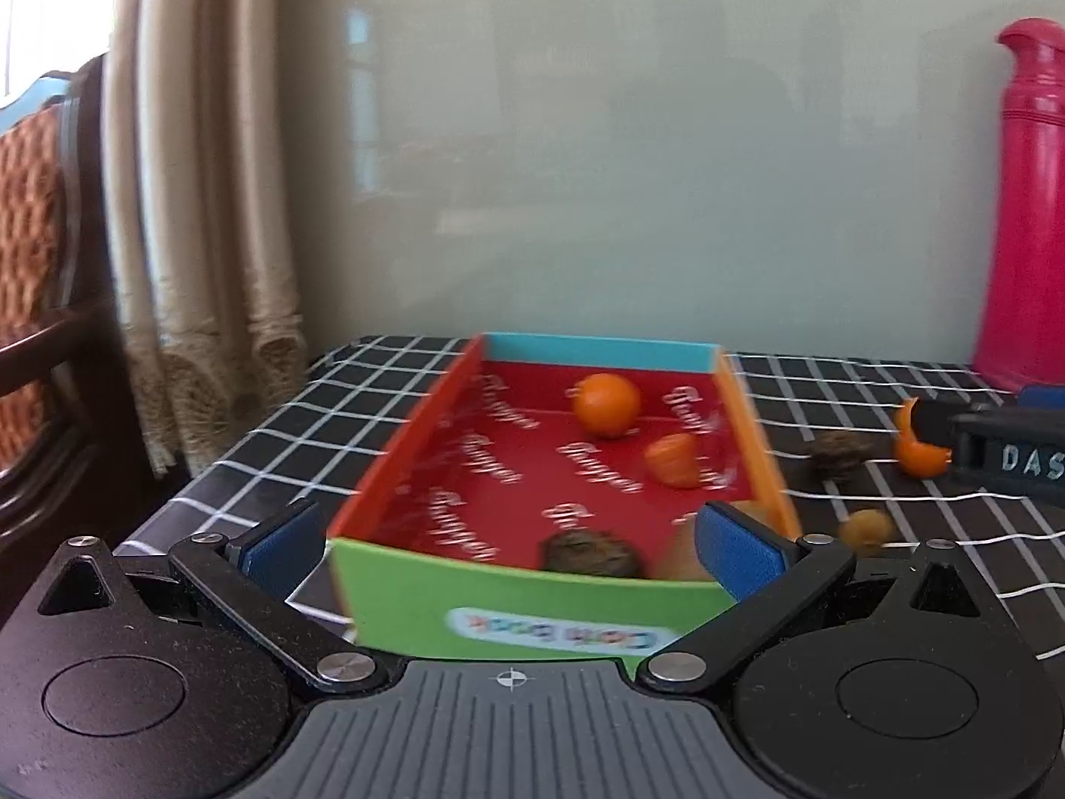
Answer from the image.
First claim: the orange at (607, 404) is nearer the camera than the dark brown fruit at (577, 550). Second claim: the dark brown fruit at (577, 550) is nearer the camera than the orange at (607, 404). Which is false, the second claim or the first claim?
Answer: the first claim
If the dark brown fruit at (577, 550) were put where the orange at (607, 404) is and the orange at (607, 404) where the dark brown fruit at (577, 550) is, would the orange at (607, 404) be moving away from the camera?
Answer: no
